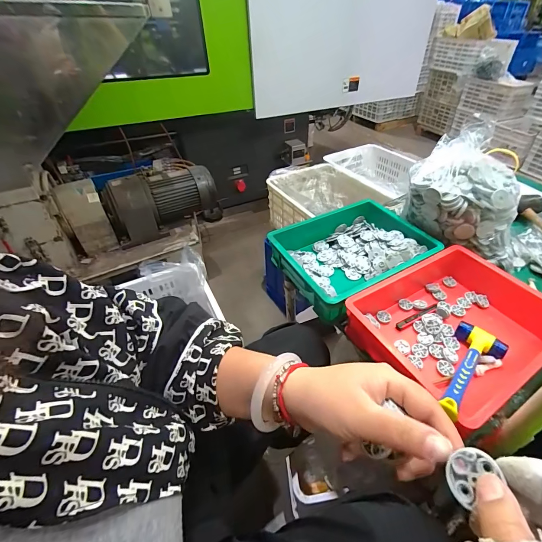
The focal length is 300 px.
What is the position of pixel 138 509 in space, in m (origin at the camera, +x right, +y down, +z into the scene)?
(-0.088, 0.161, 0.230)

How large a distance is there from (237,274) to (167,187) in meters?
0.719

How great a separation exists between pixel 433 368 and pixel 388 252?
282 mm

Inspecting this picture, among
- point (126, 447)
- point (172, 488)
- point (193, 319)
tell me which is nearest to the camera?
point (126, 447)

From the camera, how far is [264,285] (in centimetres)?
177.7

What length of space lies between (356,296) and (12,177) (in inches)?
44.91

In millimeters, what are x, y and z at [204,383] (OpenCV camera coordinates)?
(-63, 110, 318)

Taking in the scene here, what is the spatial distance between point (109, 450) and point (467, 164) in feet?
2.634

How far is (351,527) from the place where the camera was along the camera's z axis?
1.279ft

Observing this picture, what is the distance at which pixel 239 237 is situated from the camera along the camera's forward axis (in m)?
2.195

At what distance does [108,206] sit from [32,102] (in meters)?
0.439

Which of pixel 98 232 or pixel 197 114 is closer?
pixel 98 232

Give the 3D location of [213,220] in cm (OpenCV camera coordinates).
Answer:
(-42.5, -40.7, 234.2)

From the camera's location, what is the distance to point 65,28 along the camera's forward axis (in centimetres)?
90.0

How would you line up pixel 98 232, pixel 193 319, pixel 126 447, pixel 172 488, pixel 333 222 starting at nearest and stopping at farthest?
pixel 126 447 < pixel 172 488 < pixel 193 319 < pixel 333 222 < pixel 98 232

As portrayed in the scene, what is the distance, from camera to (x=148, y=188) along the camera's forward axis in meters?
1.342

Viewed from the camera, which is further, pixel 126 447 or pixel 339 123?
pixel 339 123

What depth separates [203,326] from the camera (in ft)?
1.169

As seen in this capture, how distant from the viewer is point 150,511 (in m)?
0.235

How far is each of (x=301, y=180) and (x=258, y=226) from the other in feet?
2.968

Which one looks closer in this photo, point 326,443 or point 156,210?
point 326,443

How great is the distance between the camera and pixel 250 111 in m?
1.770

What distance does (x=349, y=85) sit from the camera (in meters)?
1.888
